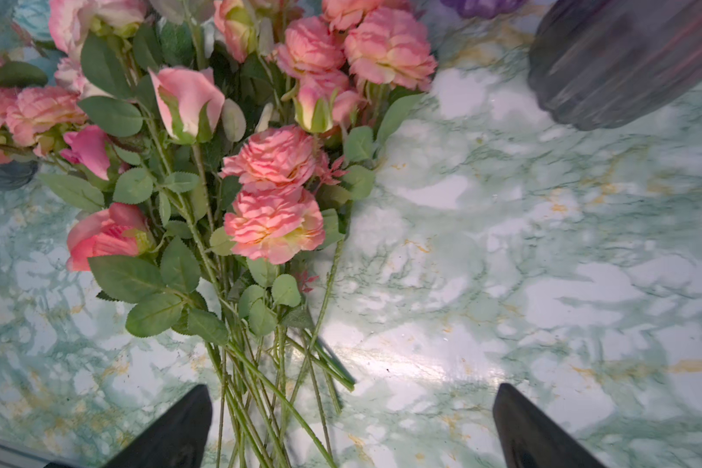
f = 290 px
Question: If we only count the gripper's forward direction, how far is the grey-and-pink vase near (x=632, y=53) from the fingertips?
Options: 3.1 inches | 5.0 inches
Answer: 5.0 inches

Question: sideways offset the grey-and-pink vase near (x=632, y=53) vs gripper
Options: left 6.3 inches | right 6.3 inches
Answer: right 6.3 inches

